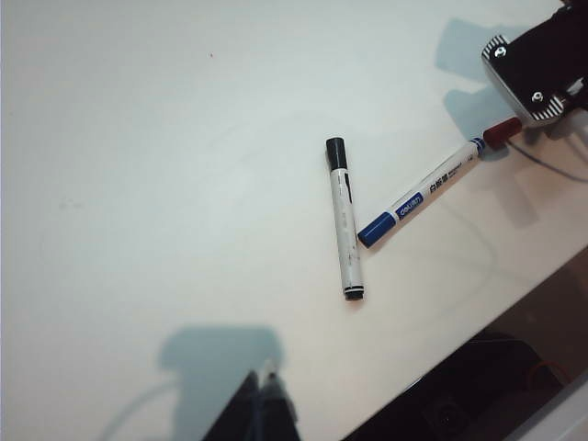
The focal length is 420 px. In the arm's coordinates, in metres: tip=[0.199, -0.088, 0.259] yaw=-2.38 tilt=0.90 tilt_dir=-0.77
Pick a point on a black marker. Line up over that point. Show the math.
Black marker: at (344, 221)
Going straight down, the gripper lands at: (301, 394)
Gap right in the image ≈ 0.034 m
Gap up in the image ≈ 0.135 m
Image right, in the arm's axes = (cos(yaw), sin(yaw)) = (cos(-2.38), sin(-2.38)) = (-0.724, -0.690)
Image up, in the arm's axes = (-sin(yaw), cos(yaw)) = (0.690, -0.724)
Move = gap right × image right + gap up × image up = 0.034 × (-0.724, -0.690) + 0.135 × (0.690, -0.724) = (0.069, -0.121) m
Target = tip + move = (0.199, -0.088) + (0.069, -0.121) = (0.268, -0.209) m
Length of the move = √(0.069² + (-0.121)²) = 0.139 m
Lined up already (within 0.02 m)? 0.139 ≥ 0.02, so no
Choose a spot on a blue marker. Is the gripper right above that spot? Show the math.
Blue marker: at (418, 195)
Going straight down, the gripper lands at: (301, 394)
Gap right in the image ≈ 0.097 m
Gap up in the image ≈ 0.159 m
Image right, in the arm's axes = (cos(yaw), sin(yaw)) = (cos(-2.38), sin(-2.38)) = (-0.724, -0.690)
Image up, in the arm's axes = (-sin(yaw), cos(yaw)) = (0.690, -0.724)
Move = gap right × image right + gap up × image up = 0.097 × (-0.724, -0.690) + 0.159 × (0.690, -0.724) = (0.039, -0.182) m
Target = tip + move = (0.199, -0.088) + (0.039, -0.182) = (0.238, -0.270) m
Length of the move = √(0.039² + (-0.182)²) = 0.186 m
Lined up (within 0.02 m)? 0.186 ≥ 0.02, so no
